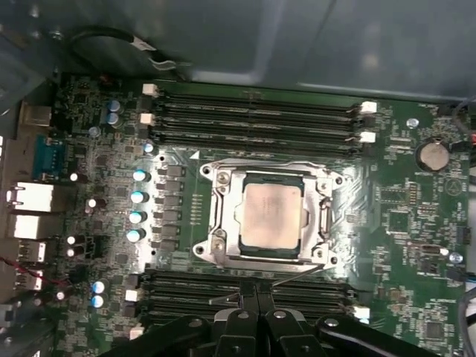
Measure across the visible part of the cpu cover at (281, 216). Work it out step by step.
Physical size ≈ 8.3 cm
Edge pixels: (210, 209), (331, 221)
Size in the image = √((331 − 210)² + (221 − 209)²) = 122 px
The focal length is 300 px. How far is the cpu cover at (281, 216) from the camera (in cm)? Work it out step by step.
Depth = focal length × physical size ÷ size in the image = 300 × 8.3 ÷ 122 = 20.4 cm
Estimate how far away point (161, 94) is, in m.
0.198
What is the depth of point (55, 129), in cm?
19.4
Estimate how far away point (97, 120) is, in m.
0.209
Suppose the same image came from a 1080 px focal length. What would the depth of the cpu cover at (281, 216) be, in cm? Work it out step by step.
Depth = focal length × physical size ÷ size in the image = 1080 × 8.3 ÷ 122 = 73.5 cm
